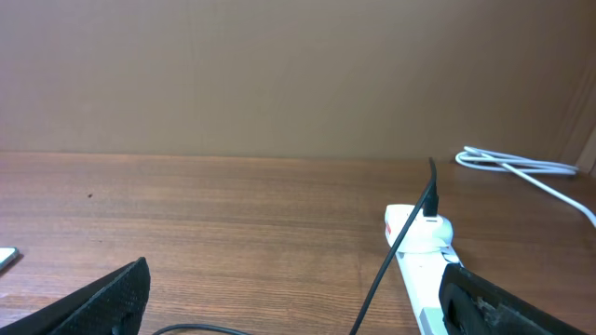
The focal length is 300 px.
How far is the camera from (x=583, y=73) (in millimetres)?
539

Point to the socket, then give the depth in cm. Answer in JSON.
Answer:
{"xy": [424, 256], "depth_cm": 32.6}

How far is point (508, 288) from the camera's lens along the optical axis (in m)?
0.33

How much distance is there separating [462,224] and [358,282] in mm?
199

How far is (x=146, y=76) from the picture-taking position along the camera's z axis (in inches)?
22.81

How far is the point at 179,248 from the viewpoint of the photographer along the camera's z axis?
14.92 inches

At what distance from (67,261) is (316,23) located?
50.6cm

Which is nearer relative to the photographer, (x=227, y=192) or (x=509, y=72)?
(x=227, y=192)

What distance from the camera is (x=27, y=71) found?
58.5 cm

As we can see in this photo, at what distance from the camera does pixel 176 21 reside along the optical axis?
21.08 inches

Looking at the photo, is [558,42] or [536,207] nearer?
[536,207]

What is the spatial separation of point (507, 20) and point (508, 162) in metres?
0.26

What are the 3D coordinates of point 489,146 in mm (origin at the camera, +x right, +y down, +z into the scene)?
(392, -40, 605)

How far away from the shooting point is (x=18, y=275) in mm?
336

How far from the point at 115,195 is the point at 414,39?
576 mm

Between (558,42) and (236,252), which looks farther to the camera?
(558,42)

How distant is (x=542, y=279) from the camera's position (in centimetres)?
33.6

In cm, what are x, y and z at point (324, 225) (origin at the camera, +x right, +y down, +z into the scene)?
(4.2, 8.3, 42.5)
